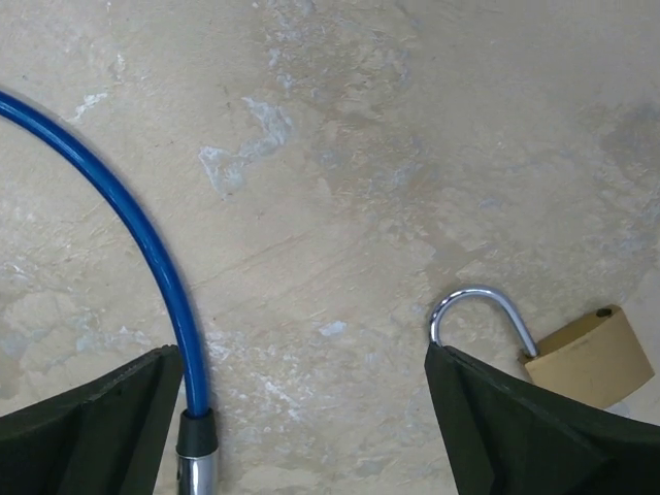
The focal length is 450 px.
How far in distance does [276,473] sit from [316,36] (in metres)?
0.265

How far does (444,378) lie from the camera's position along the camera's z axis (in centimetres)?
13.2

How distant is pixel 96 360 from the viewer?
262 mm

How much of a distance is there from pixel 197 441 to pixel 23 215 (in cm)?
16.3

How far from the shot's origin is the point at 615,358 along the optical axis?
270mm

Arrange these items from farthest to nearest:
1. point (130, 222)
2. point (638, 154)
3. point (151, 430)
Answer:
point (638, 154)
point (130, 222)
point (151, 430)

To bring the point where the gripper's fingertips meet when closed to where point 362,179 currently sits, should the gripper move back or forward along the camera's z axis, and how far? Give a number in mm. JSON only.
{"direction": "forward", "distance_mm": 113}

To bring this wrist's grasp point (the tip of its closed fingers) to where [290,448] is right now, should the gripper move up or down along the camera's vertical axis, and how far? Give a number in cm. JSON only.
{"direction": "down", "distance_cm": 9.0}

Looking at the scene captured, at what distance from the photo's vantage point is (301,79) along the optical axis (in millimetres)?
247

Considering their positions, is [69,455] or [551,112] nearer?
[69,455]

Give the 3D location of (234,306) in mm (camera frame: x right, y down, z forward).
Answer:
(-57, 35, 264)

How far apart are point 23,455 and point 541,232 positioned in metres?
0.274

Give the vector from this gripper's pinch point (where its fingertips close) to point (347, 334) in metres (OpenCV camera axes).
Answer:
(0.019, 0.015, 0.127)

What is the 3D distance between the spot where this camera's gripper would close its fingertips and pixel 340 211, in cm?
13.0

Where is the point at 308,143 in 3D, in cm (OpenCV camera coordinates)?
(-1.2, -5.8, 25.3)

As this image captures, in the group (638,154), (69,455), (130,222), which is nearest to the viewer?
(69,455)

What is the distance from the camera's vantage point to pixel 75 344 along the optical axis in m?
0.259

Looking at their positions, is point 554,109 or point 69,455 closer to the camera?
point 69,455

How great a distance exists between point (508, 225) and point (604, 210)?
2.34 inches

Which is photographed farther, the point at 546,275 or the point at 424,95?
the point at 546,275

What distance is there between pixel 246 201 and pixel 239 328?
7.6 cm

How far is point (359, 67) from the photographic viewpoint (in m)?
0.249

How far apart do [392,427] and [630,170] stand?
8.36 inches

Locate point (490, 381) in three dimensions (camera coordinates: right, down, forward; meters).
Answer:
(0.038, 0.032, 0.107)

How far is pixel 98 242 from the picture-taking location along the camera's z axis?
251 millimetres

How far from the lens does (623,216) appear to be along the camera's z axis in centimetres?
27.6

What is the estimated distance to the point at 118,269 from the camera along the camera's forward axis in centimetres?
25.5
